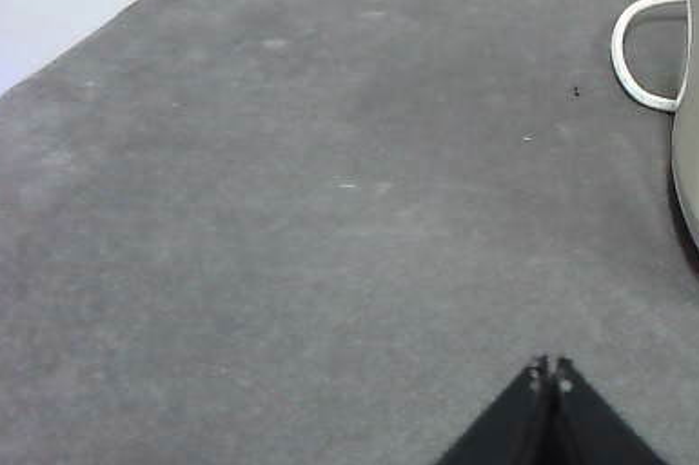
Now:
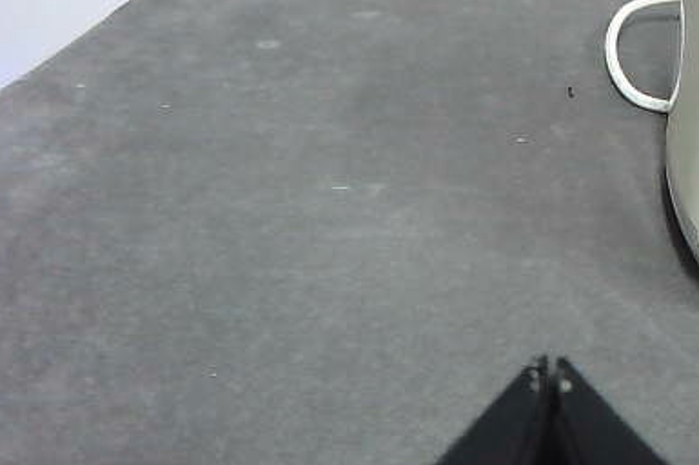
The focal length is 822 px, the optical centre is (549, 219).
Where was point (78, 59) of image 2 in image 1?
[88, 58]
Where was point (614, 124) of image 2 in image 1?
[620, 123]
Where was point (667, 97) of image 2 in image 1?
[673, 96]
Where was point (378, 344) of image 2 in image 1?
[386, 341]
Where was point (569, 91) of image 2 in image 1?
[574, 91]
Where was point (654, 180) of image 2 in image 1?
[660, 179]
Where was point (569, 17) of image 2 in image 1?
[575, 17]
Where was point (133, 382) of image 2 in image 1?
[144, 378]
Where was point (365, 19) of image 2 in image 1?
[372, 18]
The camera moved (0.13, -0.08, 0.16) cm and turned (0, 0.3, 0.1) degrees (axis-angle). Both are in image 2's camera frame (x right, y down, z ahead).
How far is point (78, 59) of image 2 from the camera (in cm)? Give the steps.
In image 1: (88, 58)
Lens distortion: small
Without the rotation = (88, 58) rotated by (0, -0.3, -0.1) degrees = (82, 58)
Parallax in x = 82 − 78 = 4 px, too small to triangulate
Estimated depth ≈ 51.7 cm
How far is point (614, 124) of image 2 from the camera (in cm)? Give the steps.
In image 1: (620, 123)
Lens distortion: small
Without the rotation = (620, 123) rotated by (0, -0.3, -0.1) degrees = (615, 123)
Parallax in x = 615 − 614 = 1 px, too small to triangulate
Estimated depth ≈ 45.4 cm
